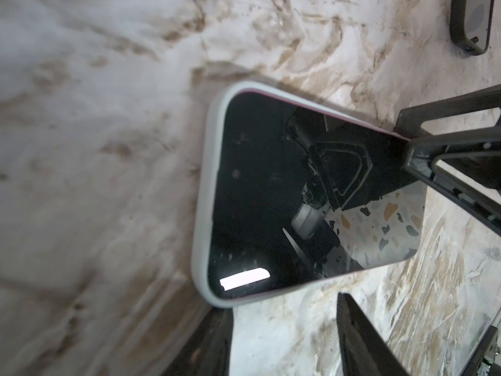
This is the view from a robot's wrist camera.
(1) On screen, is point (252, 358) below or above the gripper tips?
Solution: below
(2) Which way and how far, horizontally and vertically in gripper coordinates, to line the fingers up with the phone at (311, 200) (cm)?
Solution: right by 1.3 / up by 3.0
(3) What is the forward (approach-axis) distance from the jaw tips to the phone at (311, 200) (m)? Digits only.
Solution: 0.029
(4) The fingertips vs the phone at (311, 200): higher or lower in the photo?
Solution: lower
